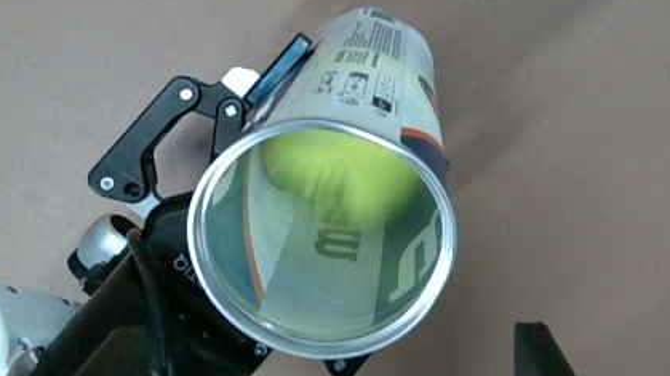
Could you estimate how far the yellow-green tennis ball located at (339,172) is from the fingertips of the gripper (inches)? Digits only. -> 2.6
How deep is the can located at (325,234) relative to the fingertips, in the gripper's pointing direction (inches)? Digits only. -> 2.0
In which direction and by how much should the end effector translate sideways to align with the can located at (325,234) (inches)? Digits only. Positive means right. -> -0.2
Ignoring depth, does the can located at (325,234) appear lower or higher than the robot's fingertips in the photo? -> higher
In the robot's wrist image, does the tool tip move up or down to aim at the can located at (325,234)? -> up
